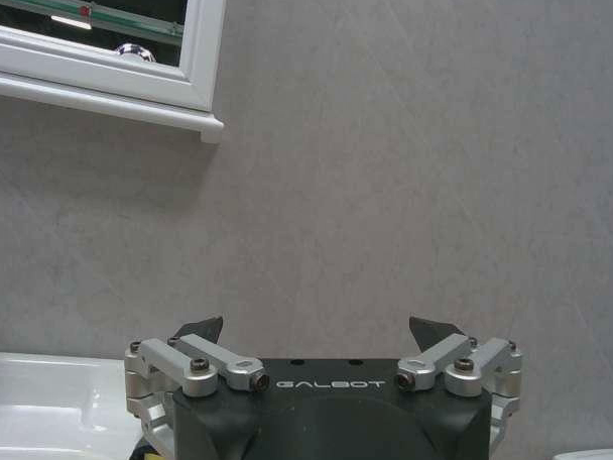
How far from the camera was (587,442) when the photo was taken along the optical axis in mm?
786

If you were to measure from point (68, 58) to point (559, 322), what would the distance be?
904 mm

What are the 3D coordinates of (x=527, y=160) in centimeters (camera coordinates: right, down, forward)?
(39.1, -12.2, 70.0)

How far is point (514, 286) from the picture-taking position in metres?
0.732

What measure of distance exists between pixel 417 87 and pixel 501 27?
17.6cm

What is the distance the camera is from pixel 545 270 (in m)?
0.736

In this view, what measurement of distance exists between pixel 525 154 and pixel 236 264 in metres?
0.538

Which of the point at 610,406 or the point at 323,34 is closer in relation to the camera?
the point at 323,34

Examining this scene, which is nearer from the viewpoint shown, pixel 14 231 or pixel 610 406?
pixel 14 231

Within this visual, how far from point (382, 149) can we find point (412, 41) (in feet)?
0.583

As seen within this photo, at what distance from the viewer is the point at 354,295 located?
687 mm

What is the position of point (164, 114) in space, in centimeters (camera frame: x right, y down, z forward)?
(-17.7, -14.4, 48.6)

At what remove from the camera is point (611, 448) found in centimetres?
78.8

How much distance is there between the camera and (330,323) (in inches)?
27.08

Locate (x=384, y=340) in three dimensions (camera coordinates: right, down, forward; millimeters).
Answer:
(140, 199, 707)

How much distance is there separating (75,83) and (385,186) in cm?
47.0

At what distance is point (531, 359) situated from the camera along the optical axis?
2.477 feet

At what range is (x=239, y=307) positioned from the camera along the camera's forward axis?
0.649 m

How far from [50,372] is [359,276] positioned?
49.9 cm

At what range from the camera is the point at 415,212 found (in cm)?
68.3
